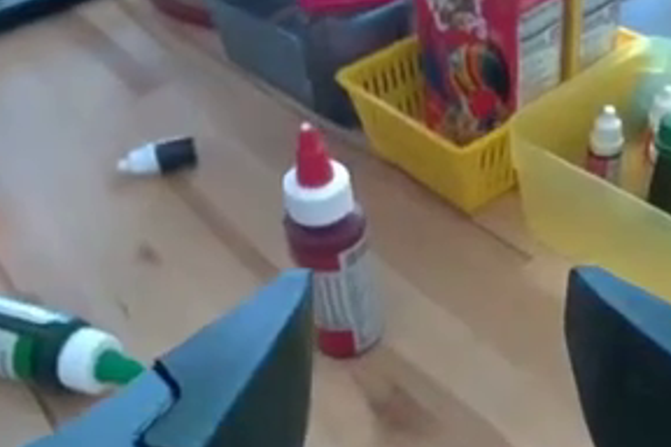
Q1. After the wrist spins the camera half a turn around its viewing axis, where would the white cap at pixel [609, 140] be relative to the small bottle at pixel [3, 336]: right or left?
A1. Left

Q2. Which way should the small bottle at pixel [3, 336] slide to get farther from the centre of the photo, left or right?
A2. Left

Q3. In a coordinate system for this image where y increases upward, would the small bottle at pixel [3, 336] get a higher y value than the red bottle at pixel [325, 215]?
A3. No

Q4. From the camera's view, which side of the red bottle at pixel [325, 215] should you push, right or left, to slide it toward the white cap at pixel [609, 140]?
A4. Left

